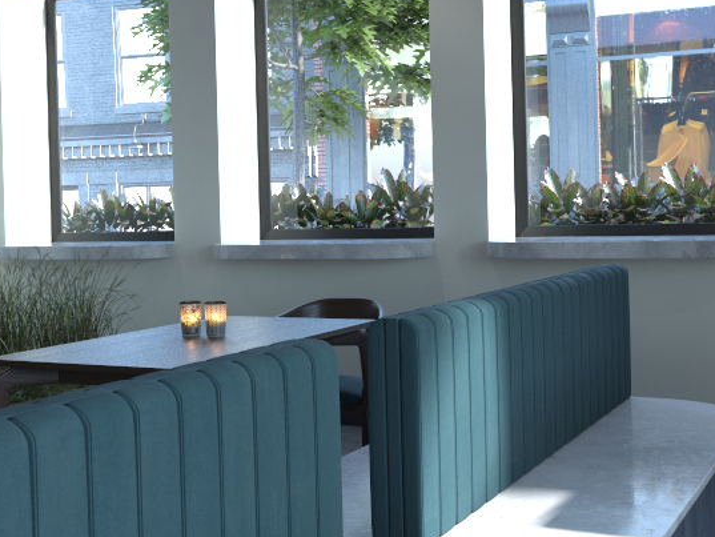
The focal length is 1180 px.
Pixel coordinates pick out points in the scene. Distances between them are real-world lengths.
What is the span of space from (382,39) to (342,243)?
1.36 metres

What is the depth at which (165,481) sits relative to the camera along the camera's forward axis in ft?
5.43

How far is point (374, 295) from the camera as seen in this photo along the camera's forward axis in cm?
641

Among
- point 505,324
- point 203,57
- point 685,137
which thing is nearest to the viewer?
point 505,324

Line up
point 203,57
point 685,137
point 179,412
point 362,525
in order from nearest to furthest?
1. point 179,412
2. point 362,525
3. point 685,137
4. point 203,57

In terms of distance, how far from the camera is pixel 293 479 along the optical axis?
6.63ft

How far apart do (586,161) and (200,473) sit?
16.3 feet

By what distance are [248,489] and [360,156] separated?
204 inches

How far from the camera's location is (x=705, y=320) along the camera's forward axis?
18.8ft

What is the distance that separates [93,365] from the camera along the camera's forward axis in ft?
11.1

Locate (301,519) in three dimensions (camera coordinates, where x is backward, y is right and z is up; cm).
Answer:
(-205, -10, -43)

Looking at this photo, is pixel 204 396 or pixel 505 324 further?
pixel 505 324

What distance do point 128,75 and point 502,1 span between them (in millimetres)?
2560

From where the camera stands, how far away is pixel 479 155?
6132 millimetres

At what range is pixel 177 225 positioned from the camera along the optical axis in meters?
6.89

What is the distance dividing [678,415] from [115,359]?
1959 mm

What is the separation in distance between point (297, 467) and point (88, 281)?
5386mm

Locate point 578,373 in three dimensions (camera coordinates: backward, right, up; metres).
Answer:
(-3.83, 0.69, -0.33)

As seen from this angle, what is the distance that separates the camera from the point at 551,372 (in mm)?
3545

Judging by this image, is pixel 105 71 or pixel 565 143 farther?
pixel 105 71

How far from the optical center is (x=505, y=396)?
3124mm

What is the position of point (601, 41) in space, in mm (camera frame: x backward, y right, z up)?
(-6349, 1279, 1197)

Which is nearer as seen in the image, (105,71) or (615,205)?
(615,205)
